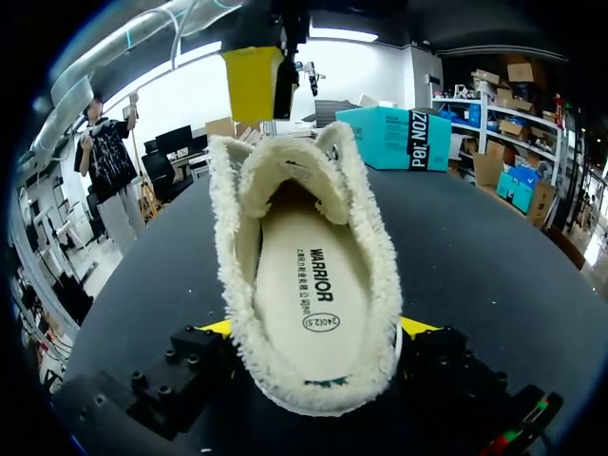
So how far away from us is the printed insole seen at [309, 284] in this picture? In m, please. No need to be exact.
0.10m
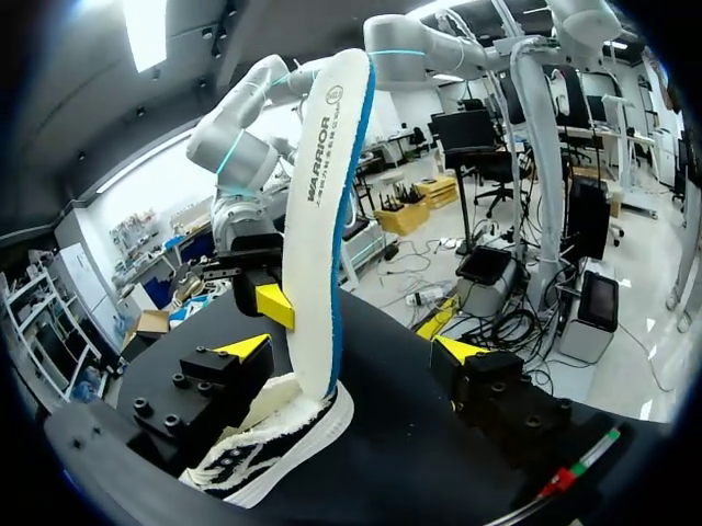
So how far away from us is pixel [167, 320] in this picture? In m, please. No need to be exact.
1.07m
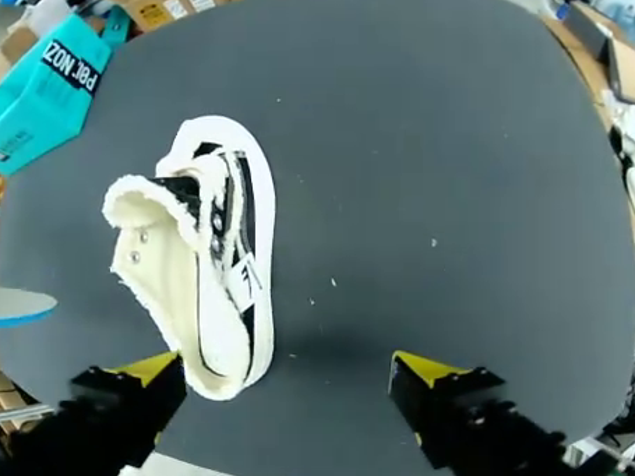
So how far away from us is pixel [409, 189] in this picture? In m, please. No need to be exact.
0.26m
